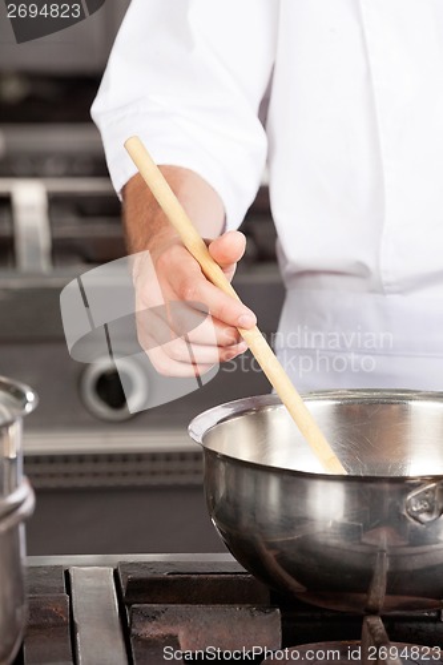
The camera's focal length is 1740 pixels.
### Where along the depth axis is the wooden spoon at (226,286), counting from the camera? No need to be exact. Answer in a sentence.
The wooden spoon at (226,286) has a depth from the camera of 132 cm.

